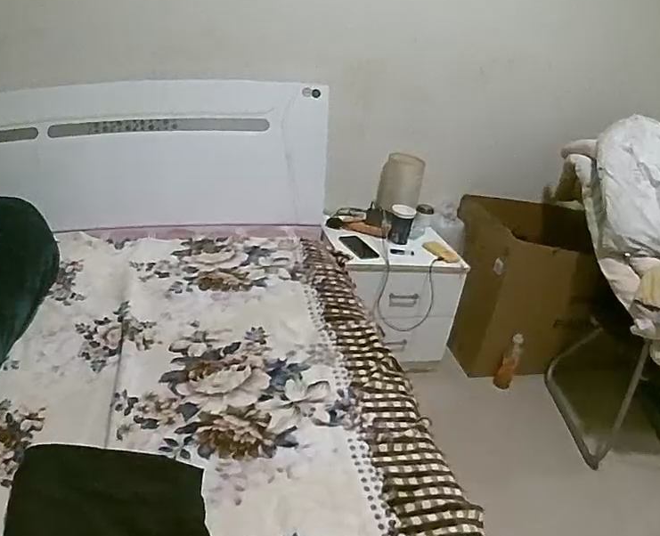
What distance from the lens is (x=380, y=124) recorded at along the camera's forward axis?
229.4cm

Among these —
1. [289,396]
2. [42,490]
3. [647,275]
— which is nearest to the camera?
[42,490]

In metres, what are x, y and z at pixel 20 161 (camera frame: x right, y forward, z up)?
(-1.151, 1.849, 0.456)

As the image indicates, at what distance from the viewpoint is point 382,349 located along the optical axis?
1.431 m

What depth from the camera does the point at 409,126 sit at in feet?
7.657

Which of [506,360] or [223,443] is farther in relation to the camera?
[506,360]

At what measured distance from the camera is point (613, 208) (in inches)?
73.51

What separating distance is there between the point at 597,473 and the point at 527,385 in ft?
1.867

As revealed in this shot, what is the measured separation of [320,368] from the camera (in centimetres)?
131.3

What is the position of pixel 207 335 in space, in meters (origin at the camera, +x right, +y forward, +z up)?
(-0.312, 1.369, -0.169)

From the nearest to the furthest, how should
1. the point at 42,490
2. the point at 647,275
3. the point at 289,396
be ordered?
the point at 42,490
the point at 289,396
the point at 647,275

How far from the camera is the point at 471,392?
7.563 feet

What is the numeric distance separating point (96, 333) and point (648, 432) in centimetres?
244.1

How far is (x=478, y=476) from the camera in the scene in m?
1.859

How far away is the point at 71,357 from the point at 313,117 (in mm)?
1367

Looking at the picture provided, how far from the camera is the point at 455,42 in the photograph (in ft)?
7.216

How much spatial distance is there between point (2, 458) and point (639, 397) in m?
2.749

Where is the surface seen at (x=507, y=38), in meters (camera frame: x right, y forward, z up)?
(0.822, 2.244, 1.046)

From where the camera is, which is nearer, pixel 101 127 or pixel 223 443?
pixel 223 443

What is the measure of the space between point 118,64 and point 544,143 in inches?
76.14

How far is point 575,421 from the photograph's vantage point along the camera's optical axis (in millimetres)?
2180

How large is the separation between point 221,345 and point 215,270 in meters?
0.427
